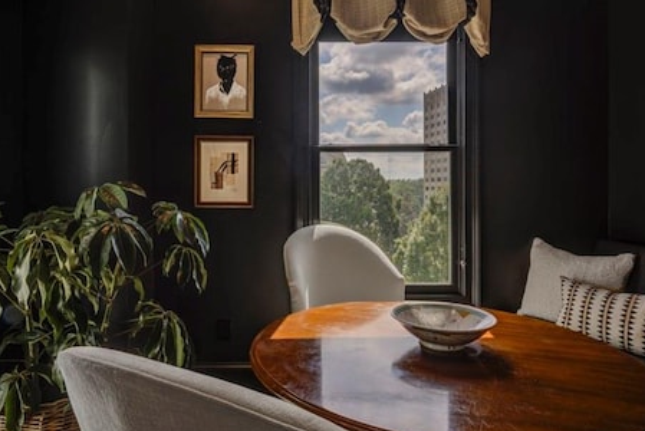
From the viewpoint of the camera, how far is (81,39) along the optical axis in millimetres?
2090

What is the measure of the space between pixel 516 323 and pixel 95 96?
1.89 m

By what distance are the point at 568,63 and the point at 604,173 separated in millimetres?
659

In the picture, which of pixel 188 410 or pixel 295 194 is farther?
pixel 295 194

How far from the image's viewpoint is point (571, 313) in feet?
7.96

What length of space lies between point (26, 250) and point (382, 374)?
41.2 inches

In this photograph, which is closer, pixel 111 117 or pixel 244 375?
pixel 111 117

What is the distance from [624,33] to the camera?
299 cm

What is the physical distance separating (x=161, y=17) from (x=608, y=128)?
262 centimetres

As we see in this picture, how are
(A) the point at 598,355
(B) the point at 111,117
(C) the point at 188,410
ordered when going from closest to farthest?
(C) the point at 188,410
(A) the point at 598,355
(B) the point at 111,117

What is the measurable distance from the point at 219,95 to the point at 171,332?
1.55m

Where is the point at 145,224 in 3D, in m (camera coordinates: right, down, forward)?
(-0.90, 0.05, 2.46)

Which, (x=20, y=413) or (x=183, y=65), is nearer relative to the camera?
(x=20, y=413)

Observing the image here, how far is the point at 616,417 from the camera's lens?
3.14 ft

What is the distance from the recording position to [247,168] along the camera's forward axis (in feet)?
9.18

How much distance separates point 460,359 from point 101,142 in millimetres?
1688

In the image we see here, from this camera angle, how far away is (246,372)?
9.11 feet

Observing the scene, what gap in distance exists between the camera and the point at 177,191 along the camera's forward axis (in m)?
2.75

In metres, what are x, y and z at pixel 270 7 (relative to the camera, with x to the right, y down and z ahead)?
(-0.30, -1.16, 2.85)

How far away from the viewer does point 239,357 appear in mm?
2789

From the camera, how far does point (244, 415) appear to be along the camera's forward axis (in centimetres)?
57

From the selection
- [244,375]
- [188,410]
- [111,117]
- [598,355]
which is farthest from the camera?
[244,375]

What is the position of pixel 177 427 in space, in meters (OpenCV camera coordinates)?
(-0.18, 0.26, 0.57)
